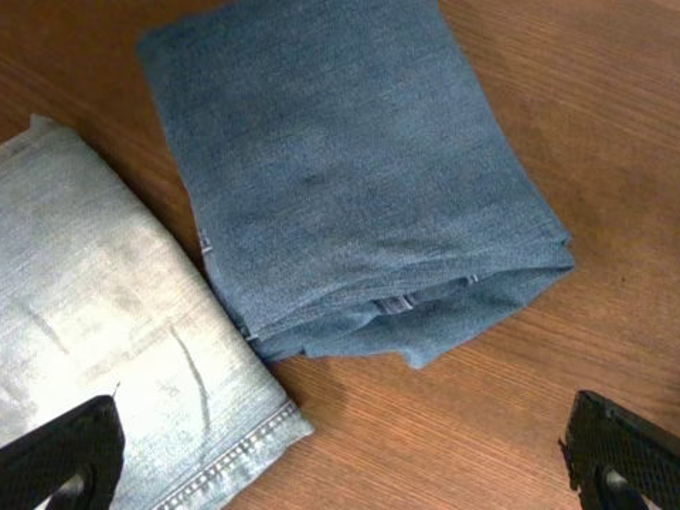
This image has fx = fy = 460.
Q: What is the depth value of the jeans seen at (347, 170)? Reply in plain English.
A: Seen from the camera, the jeans seen at (347, 170) lies at a depth of 25.0 centimetres.
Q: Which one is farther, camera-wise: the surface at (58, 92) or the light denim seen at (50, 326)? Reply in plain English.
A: Between the light denim seen at (50, 326) and the surface at (58, 92), the one that lies farther from the camera is the surface at (58, 92).
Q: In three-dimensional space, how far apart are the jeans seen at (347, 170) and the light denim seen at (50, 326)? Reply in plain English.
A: The distance of the jeans seen at (347, 170) from the light denim seen at (50, 326) is about 18.7 centimetres.
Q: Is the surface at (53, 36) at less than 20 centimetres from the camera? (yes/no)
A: No
